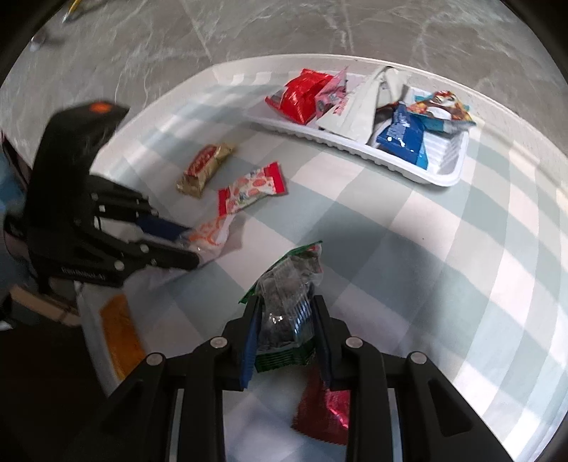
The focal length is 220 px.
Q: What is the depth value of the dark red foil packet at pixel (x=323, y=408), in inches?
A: About 3.8 inches from the camera.
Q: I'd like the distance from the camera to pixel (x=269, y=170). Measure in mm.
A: 206 millimetres.
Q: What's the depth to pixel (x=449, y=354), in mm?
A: Roughly 102 millimetres from the viewpoint.
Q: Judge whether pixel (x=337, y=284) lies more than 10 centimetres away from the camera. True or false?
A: true
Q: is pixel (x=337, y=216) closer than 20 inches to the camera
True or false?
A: true
